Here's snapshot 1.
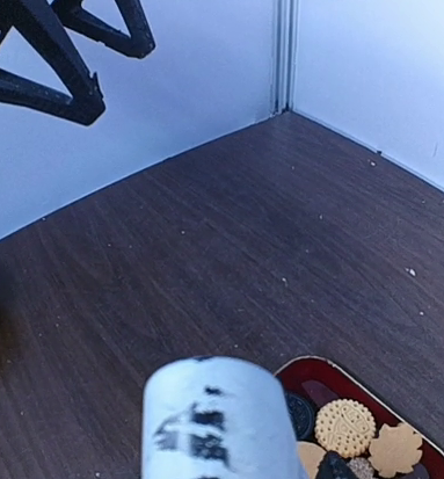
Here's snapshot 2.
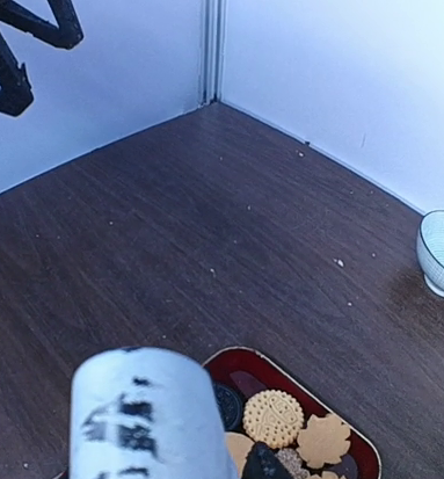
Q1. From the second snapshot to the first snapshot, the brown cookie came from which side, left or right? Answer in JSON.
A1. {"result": "left"}

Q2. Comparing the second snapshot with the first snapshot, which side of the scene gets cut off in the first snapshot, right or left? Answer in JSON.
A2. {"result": "right"}

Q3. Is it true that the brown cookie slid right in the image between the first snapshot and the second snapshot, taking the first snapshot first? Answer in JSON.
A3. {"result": "no"}

